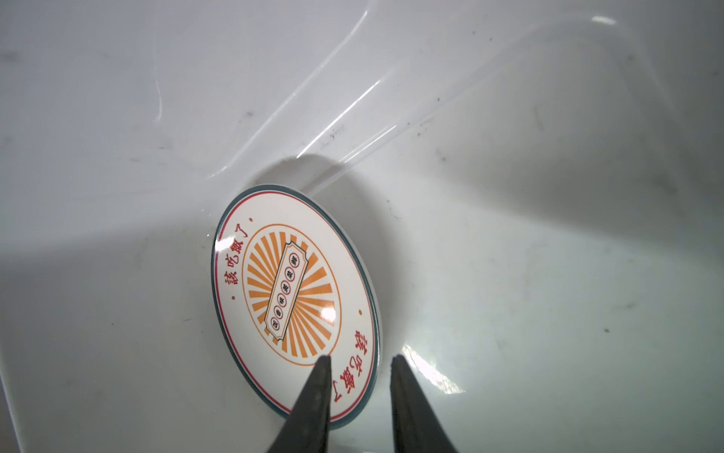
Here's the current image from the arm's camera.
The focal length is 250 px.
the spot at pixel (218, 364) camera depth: 0.25 meters
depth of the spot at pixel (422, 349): 0.16 meters
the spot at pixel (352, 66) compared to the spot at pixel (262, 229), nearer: the spot at pixel (352, 66)
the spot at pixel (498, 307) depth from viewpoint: 0.13 meters
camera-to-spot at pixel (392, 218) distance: 0.15 meters
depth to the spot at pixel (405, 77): 0.13 meters
